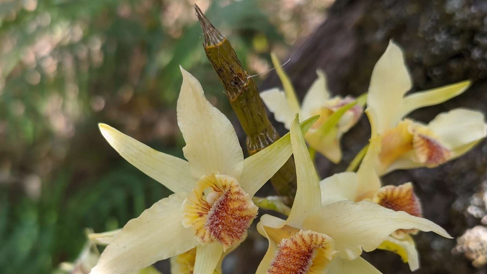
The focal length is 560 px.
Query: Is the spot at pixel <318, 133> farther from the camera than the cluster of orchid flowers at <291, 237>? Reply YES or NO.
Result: YES
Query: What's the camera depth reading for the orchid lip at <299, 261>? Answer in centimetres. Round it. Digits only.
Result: 13
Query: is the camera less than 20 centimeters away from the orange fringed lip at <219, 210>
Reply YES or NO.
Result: YES
